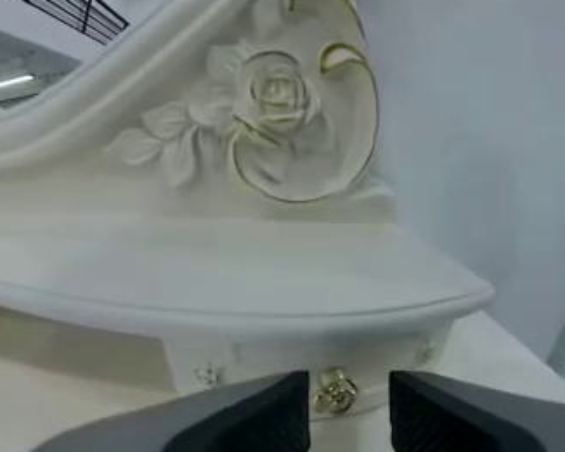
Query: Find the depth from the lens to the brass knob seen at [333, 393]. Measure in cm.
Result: 12.6 cm
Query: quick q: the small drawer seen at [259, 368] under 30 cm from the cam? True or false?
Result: True
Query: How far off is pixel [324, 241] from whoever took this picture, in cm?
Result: 18.7 cm
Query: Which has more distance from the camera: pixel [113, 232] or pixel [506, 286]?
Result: Pixel [506, 286]
